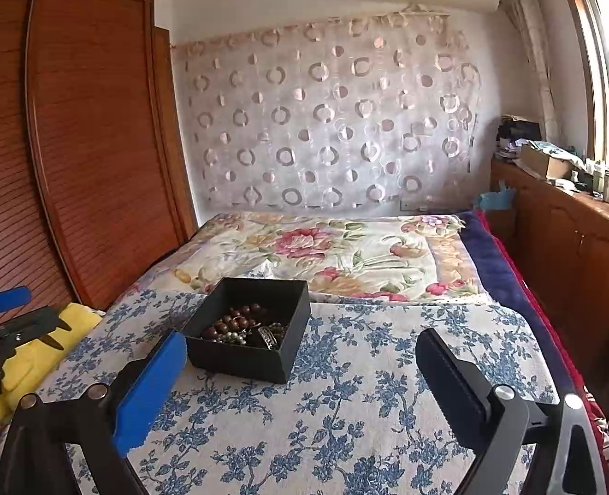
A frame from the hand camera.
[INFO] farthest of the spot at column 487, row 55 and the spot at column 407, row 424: the spot at column 487, row 55
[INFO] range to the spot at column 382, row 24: 1.52 m
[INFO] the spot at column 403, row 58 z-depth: 1.61 m
